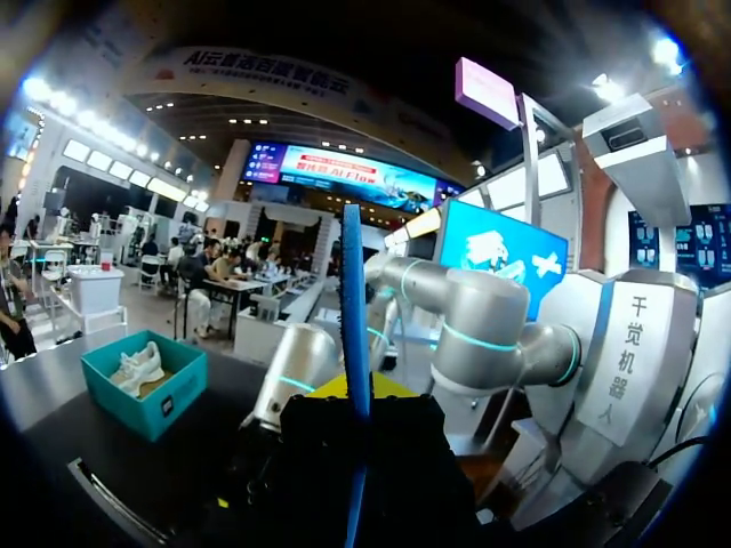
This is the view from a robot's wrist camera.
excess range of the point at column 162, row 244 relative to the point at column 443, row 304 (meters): 4.00
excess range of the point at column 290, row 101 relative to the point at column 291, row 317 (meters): 0.58
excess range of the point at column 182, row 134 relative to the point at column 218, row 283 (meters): 1.83
